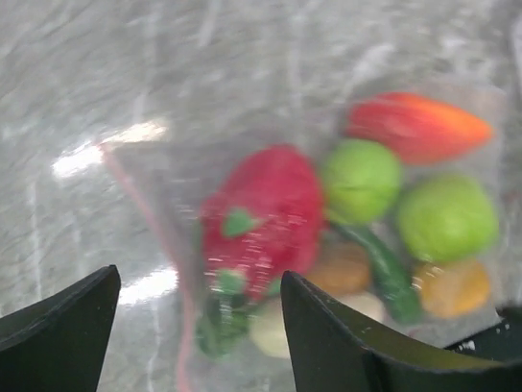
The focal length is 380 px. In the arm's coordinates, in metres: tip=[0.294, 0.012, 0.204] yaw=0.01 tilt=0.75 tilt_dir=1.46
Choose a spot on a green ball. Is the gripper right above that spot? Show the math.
Green ball: pixel (448, 220)
Going straight down, the gripper lands at: (184, 223)
Gap right in the picture ≈ 0.208 m
Gap up in the picture ≈ 0.009 m
Picture right, in the arm's axes = (cos(yaw), sin(yaw)) = (cos(0.01), sin(0.01)) = (1.000, 0.010)
Picture up, in the arm's axes = (-sin(yaw), cos(yaw)) = (-0.010, 1.000)
Move = gap right × picture right + gap up × picture up = 0.208 × (1.000, 0.010) + 0.009 × (-0.010, 1.000) = (0.208, 0.011) m
New position = tip + move = (0.294, 0.012) + (0.208, 0.011) = (0.502, 0.023) m
Length of the move = √(0.208² + 0.011²) = 0.208 m
Lined up (within 0.02 m)? 0.208 ≥ 0.02, so no
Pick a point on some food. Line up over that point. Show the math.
Food: pixel (427, 130)
Going straight down, the gripper lands at: (184, 223)
Gap right in the picture ≈ 0.191 m
Gap up in the picture ≈ 0.080 m
Picture right, in the arm's axes = (cos(yaw), sin(yaw)) = (cos(0.01), sin(0.01)) = (1.000, 0.010)
Picture up, in the arm's axes = (-sin(yaw), cos(yaw)) = (-0.010, 1.000)
Move = gap right × picture right + gap up × picture up = 0.191 × (1.000, 0.010) + 0.080 × (-0.010, 1.000) = (0.190, 0.082) m
New position = tip + move = (0.294, 0.012) + (0.190, 0.082) = (0.484, 0.094) m
Length of the move = √(0.190² + 0.082²) = 0.207 m
Already lined up (within 0.02 m)? 0.207 ≥ 0.02, so no
